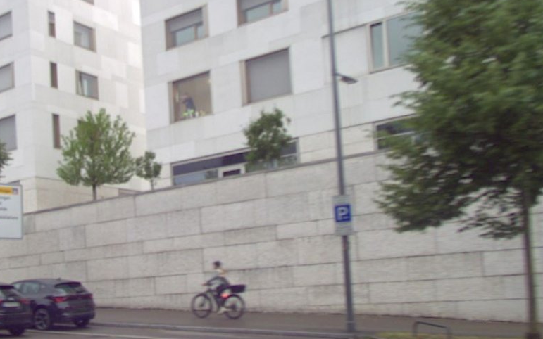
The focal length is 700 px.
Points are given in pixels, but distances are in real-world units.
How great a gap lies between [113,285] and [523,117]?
712 inches

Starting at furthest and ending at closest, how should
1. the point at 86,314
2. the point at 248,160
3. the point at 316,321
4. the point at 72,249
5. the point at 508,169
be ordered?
the point at 72,249
the point at 248,160
the point at 316,321
the point at 86,314
the point at 508,169

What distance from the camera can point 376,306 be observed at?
2210 cm

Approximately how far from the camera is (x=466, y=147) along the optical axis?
1400 centimetres

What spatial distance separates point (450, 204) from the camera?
14.4 meters

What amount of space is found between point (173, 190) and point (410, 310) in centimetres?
946

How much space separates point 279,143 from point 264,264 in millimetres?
4187

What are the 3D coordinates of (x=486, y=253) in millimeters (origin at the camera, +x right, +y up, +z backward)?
(5792, -2329, -20896)

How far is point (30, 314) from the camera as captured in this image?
53.5 feet

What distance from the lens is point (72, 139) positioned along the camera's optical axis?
3972 centimetres

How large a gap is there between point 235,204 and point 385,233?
17.6 ft

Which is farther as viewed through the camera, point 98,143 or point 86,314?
point 98,143

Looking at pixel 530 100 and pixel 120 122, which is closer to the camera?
pixel 530 100

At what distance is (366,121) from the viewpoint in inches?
1107

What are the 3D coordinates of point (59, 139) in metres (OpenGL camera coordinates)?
(-11.95, 1.78, -38.91)

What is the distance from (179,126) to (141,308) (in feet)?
30.6

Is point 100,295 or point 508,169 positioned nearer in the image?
point 508,169

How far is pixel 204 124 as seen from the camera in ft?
104

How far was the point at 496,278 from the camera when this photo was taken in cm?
2069

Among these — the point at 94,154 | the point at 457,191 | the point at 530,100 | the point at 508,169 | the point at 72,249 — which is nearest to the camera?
the point at 530,100

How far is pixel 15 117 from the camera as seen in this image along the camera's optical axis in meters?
37.8

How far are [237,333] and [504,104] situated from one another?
843cm

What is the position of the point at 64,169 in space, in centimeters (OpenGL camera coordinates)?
(-1023, 12, -3398)
